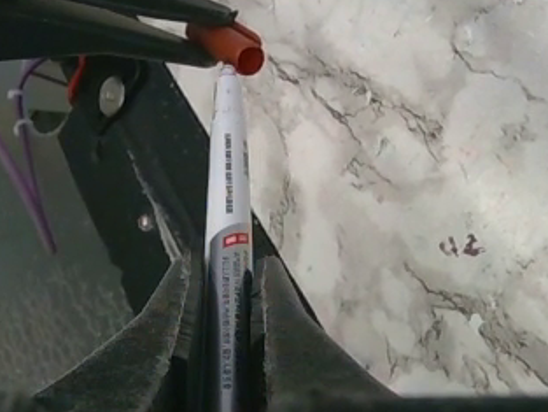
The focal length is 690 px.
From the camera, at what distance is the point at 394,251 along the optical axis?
1.118ft

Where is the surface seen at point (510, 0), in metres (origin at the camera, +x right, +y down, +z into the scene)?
(0.107, -0.093, 0.307)

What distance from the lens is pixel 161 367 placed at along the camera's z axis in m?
0.086

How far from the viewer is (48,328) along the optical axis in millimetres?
545

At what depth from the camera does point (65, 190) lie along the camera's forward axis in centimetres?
54.2

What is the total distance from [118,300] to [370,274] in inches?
8.31

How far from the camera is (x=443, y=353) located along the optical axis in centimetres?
32.0

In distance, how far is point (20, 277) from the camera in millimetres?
582

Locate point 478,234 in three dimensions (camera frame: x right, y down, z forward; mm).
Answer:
(93, 12, 312)

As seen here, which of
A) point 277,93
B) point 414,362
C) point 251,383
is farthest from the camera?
point 277,93

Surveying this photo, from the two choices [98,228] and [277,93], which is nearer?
[277,93]

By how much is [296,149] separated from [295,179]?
0.055 ft

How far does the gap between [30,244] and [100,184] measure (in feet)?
0.363

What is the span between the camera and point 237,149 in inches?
6.77

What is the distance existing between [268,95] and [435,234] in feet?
0.445

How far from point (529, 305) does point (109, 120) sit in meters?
0.331

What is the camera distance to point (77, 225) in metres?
0.527

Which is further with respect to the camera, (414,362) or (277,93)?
(277,93)

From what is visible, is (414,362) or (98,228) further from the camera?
(98,228)

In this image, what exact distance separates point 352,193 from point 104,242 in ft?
0.724

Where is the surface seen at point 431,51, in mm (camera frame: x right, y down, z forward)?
(77, -75, 333)

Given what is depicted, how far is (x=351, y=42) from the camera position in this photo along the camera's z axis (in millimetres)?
366

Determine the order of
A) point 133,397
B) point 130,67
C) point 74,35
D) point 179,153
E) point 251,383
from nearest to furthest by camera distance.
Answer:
point 133,397 < point 251,383 < point 74,35 < point 179,153 < point 130,67
